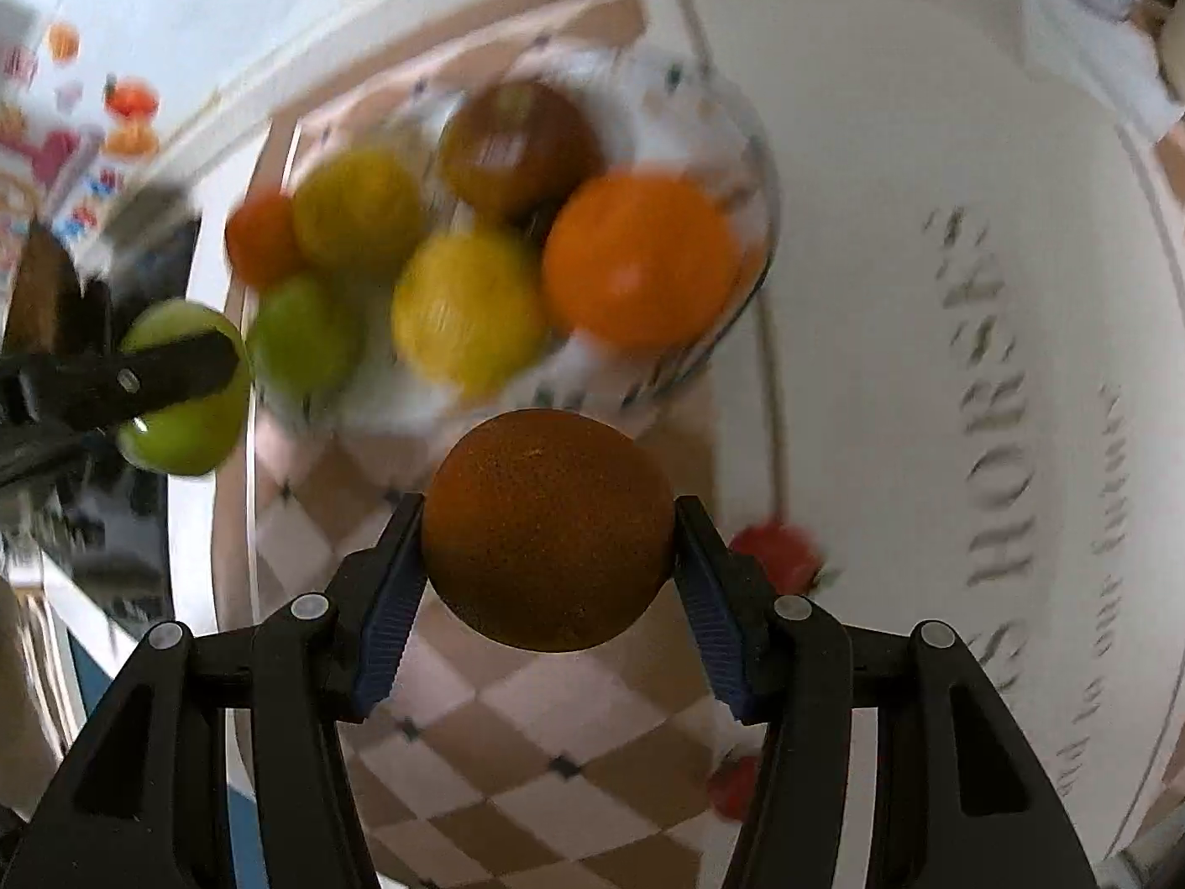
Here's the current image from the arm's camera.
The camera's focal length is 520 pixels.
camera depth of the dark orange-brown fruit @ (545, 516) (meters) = 0.09
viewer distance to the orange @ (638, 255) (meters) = 0.14
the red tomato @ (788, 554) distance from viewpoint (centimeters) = 14
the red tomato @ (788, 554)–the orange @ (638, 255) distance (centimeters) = 10
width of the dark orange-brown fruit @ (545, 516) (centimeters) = 5
